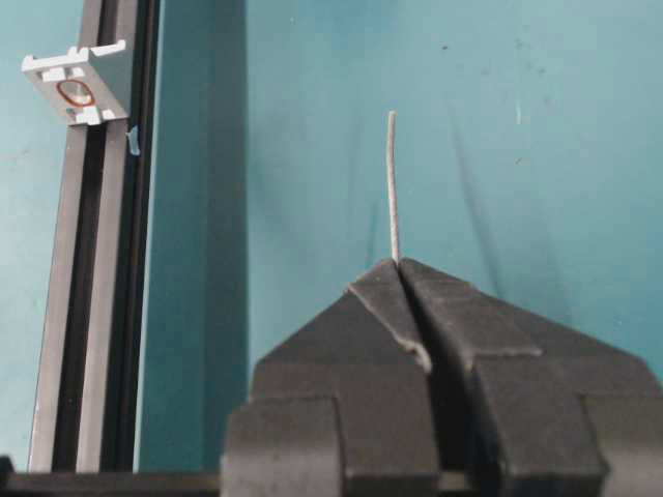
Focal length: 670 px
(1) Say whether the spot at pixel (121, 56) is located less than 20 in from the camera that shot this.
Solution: Yes
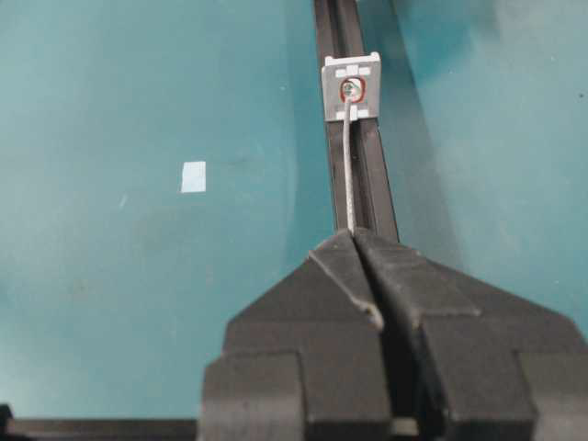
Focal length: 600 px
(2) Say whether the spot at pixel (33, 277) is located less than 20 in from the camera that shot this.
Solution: Yes
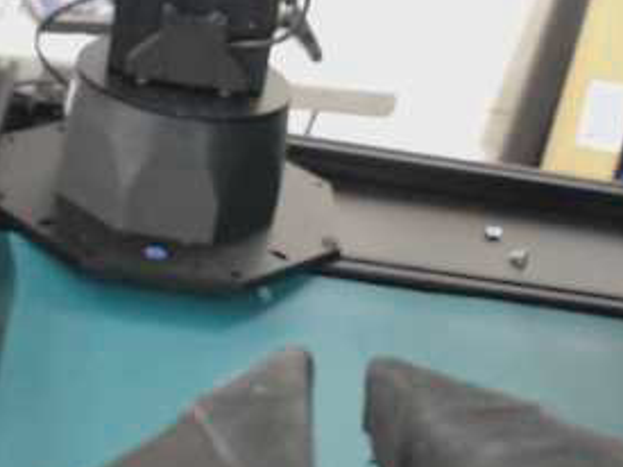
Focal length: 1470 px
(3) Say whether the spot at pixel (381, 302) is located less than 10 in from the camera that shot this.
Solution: No
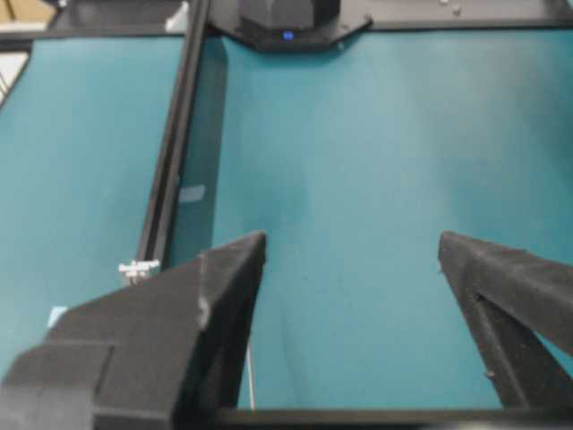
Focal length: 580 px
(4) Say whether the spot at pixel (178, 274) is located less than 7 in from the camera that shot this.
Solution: Yes
